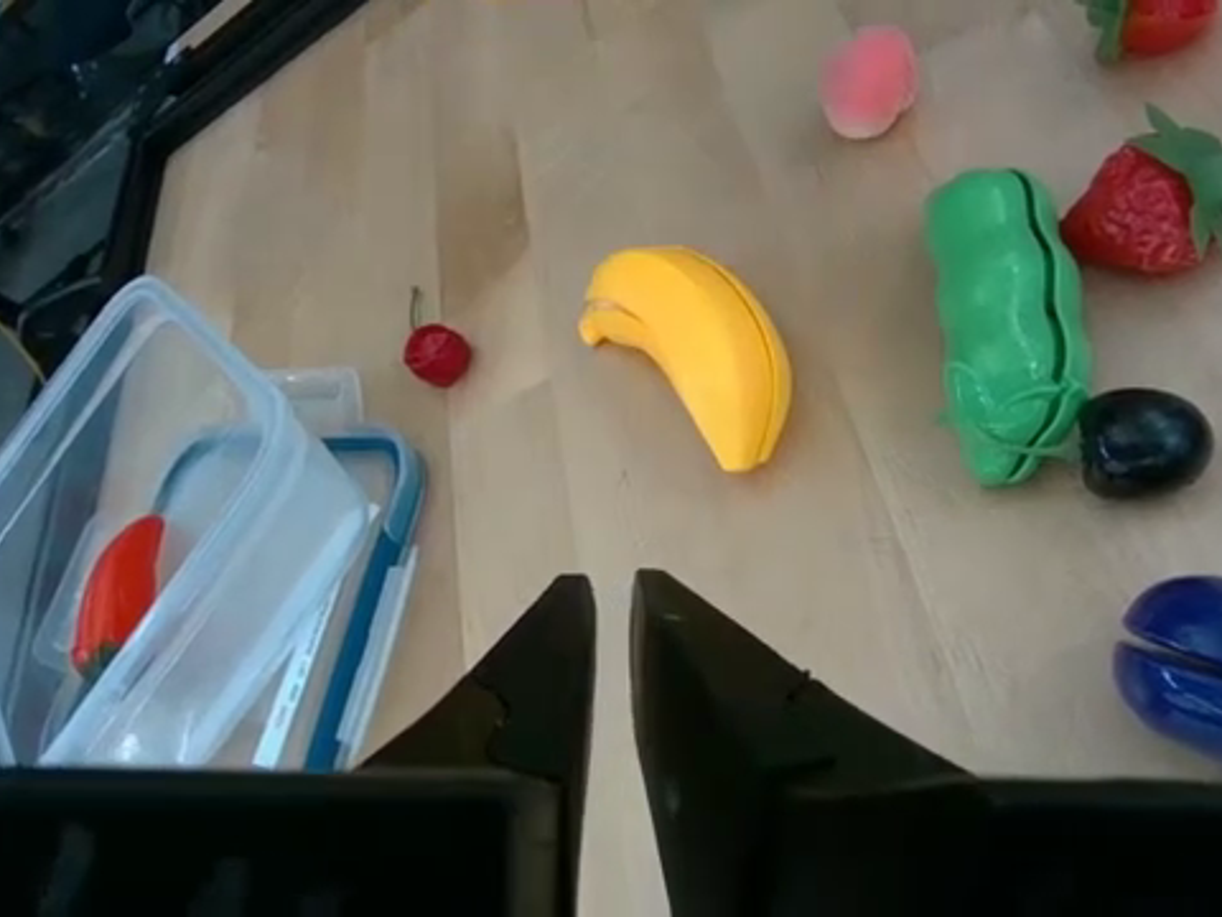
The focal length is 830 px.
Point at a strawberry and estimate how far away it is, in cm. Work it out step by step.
Position in the image: (1169, 205)
Opposite edges: (1188, 267), (1212, 137)
Span in the image = sqrt((1212 - 1188)^2 + (267 - 137)^2) = 132 px
Real span: about 3.0 cm
Depth = focal length * real span / span in the image = 830 * 3.0 / 132 = 18.9 cm
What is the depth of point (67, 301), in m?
0.522
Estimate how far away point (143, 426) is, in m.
0.439
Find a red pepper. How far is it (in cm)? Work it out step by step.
Position in the image: (120, 587)
Opposite edges: (79, 671), (157, 517)
Span in the image = sqrt((157 - 79)^2 + (671 - 517)^2) = 173 px
Real span: about 7.7 cm
Depth = focal length * real span / span in the image = 830 * 7.7 / 173 = 36.9 cm
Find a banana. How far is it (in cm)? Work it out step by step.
Position in the image: (670, 306)
Opposite edges: (669, 377), (749, 291)
Span in the image = sqrt((749 - 669)^2 + (377 - 291)^2) = 117 px
Real span: about 3.4 cm
Depth = focal length * real span / span in the image = 830 * 3.4 / 117 = 24.1 cm
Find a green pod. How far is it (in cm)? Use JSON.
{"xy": [1004, 266], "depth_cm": 20.2}
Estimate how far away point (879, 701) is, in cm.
19.9
